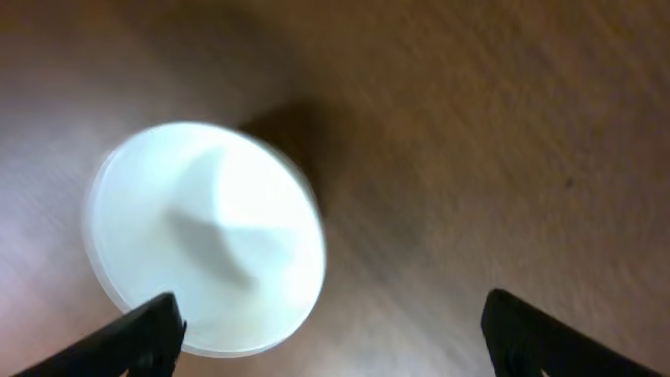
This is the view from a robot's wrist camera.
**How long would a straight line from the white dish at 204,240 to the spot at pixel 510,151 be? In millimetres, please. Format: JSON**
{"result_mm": 183}

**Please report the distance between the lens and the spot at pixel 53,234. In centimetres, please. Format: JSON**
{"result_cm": 23.5}

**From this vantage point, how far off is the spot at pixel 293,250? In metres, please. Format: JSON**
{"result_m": 0.205}

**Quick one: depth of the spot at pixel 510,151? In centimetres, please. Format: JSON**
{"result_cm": 17.3}

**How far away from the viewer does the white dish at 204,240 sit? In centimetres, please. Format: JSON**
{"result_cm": 21.2}

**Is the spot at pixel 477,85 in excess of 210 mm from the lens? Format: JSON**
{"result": false}

